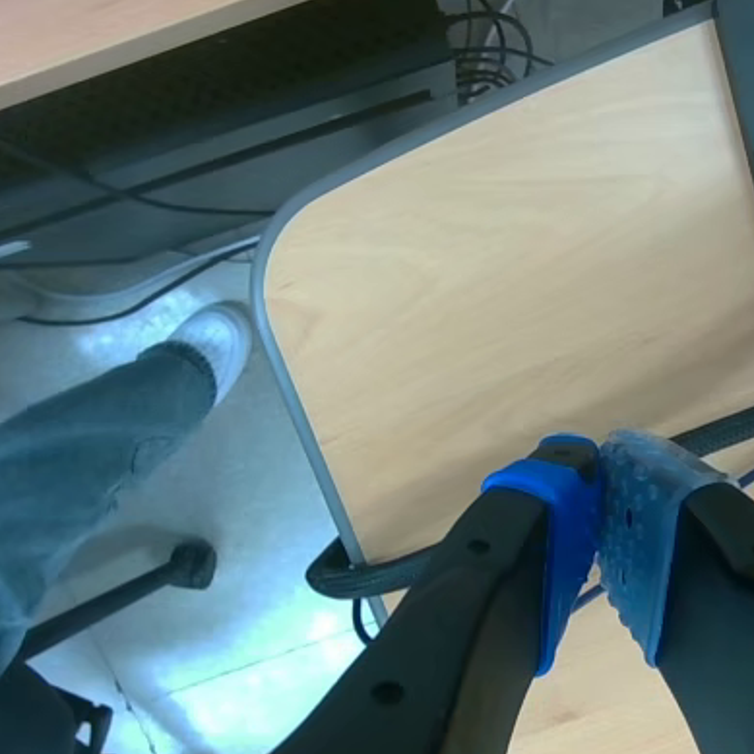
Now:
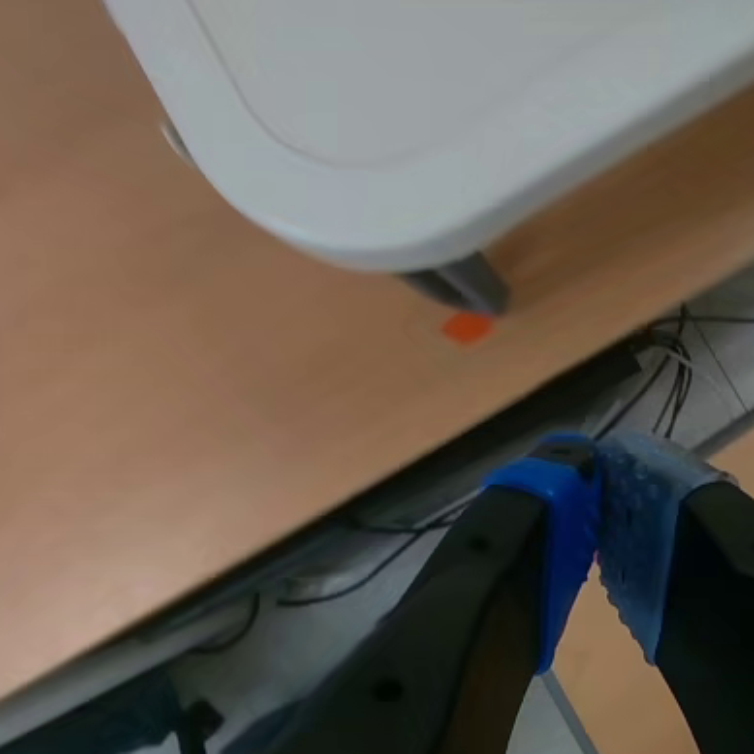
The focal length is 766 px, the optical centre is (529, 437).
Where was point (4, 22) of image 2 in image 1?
out of view
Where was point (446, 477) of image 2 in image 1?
[202, 139]
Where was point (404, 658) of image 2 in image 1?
on the gripper
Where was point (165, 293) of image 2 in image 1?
out of view
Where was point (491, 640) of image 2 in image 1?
on the gripper
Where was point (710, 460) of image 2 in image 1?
[490, 114]
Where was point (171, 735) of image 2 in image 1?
out of view
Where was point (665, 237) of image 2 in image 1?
out of view
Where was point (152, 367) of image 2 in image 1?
out of view
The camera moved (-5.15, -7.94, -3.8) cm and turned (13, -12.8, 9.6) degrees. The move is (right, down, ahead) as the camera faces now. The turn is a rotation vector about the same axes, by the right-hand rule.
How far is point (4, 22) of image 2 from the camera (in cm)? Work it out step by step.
Same point in image 1: out of view, so can't triangulate
Estimated depth ≈ 46.9 cm
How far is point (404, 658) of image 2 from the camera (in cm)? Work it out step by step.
Same point in image 1: it moves with the camera, so can't triangulate
Estimated depth ≈ 7.2 cm
